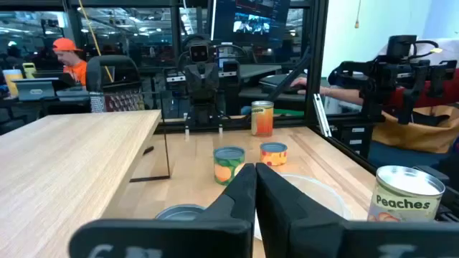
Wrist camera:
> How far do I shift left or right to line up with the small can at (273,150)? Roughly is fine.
Just about 3 inches to the right.
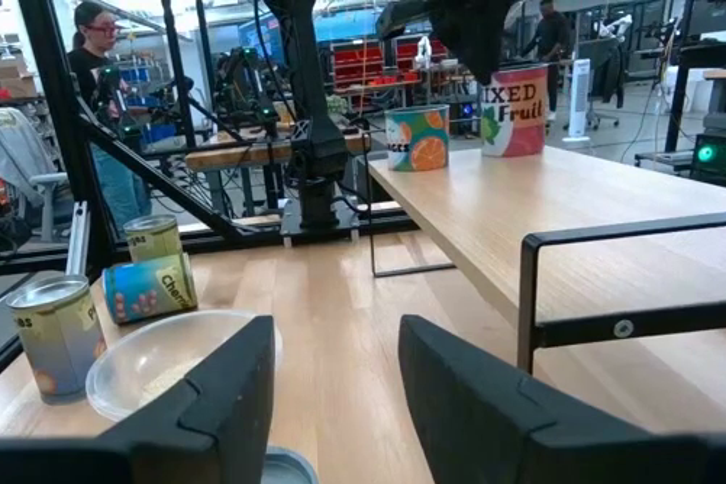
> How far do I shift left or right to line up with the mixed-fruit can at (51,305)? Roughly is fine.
Just about 9 inches to the left.
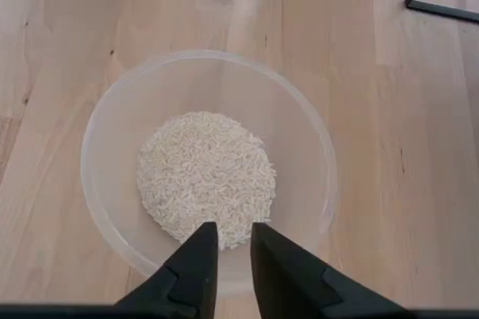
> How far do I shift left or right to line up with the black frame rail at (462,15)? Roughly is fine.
Just about 10 inches to the right.
